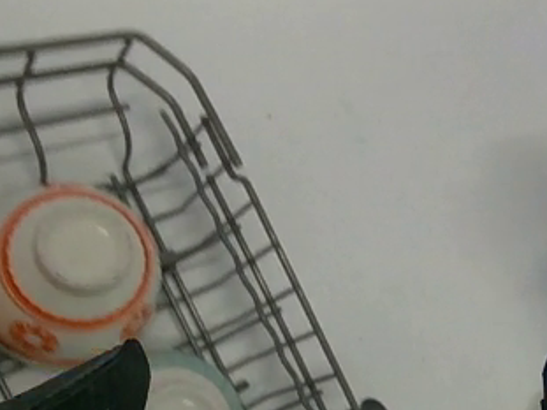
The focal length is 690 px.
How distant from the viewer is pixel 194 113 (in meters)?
0.548

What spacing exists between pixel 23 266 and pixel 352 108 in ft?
1.119

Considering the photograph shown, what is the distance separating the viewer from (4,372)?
0.416m

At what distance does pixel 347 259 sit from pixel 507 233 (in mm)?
207

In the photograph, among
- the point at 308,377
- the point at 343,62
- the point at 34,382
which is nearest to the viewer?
the point at 34,382

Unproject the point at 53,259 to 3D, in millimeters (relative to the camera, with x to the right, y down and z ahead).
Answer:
(-115, 30, 382)

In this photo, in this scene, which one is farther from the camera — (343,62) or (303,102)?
(343,62)

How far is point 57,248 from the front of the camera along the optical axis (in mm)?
385

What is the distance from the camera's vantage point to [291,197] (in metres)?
0.562

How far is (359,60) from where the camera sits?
656mm

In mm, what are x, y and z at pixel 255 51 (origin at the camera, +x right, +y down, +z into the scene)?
(-13, -126, 599)

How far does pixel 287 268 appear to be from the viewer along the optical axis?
0.422 metres

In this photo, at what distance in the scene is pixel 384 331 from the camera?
1.823ft

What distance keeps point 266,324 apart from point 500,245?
31.3 cm

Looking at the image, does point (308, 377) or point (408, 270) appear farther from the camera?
point (408, 270)

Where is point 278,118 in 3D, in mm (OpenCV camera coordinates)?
(6, -70, 585)

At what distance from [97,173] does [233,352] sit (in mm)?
153

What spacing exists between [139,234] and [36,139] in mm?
87

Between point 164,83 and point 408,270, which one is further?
point 408,270

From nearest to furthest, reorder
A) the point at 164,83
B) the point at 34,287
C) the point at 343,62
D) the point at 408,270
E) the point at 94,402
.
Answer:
the point at 94,402
the point at 34,287
the point at 164,83
the point at 408,270
the point at 343,62

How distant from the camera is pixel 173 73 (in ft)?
1.813

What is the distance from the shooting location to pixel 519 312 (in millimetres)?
643
